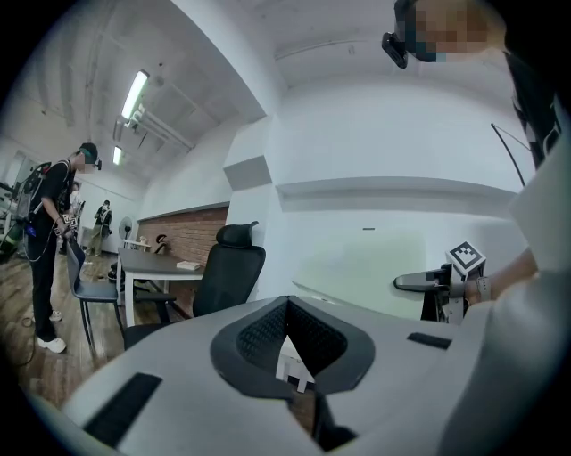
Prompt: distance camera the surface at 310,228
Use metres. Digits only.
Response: 0.934

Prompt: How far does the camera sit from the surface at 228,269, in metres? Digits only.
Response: 0.715

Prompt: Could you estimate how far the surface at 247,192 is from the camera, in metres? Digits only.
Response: 1.016

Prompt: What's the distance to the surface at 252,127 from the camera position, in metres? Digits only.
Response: 1.004

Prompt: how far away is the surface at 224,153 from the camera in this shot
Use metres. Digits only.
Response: 1.461

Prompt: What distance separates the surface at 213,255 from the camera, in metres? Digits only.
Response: 0.841

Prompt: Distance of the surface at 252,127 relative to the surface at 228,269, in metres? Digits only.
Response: 1.157

